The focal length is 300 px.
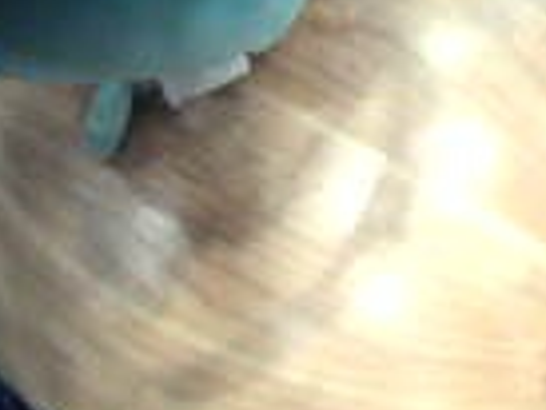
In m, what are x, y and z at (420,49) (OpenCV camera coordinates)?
(0.048, -0.060, 0.096)

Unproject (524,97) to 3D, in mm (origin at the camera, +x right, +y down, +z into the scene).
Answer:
(95, -47, 87)

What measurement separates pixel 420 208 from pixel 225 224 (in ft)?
0.253

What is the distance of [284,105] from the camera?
0.113m

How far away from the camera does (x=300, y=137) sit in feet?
0.373

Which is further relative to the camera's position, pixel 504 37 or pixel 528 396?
pixel 528 396

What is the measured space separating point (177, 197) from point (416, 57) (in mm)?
107

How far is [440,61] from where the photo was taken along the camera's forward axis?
95 millimetres

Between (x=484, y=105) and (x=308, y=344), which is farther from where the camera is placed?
(x=308, y=344)

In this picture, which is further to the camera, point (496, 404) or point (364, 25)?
point (496, 404)

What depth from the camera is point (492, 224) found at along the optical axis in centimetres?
10.2

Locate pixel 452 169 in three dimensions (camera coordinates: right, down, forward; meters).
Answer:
(0.067, -0.014, 0.102)

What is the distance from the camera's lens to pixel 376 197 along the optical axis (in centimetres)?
11.1

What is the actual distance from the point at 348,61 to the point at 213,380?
0.156m

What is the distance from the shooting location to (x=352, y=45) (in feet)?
0.335

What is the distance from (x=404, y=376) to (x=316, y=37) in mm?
154

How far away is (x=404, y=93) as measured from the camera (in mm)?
101

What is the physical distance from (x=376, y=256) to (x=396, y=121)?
54 millimetres

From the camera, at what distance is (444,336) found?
0.118 metres

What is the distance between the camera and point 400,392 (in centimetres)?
13.0

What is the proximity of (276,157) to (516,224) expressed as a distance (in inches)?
4.11
